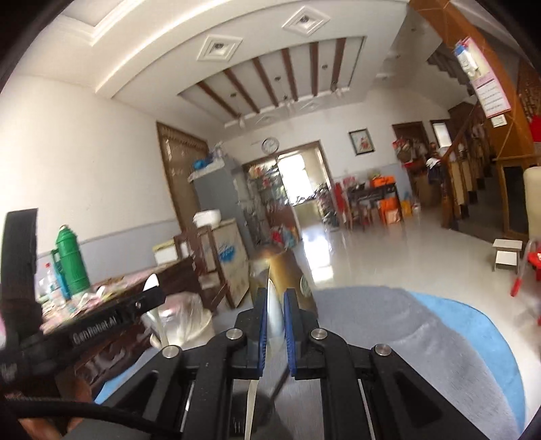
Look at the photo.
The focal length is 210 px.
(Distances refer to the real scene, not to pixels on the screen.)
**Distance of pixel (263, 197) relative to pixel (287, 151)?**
1.14 m

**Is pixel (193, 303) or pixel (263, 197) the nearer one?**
I'd say pixel (193, 303).

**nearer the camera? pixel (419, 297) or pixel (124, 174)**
That would be pixel (419, 297).

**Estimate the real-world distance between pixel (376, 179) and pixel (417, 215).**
I get 1.09 m.

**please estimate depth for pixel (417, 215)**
Pixel (417, 215) sits about 3.26 m away.

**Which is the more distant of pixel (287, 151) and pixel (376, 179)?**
Pixel (287, 151) is deeper.

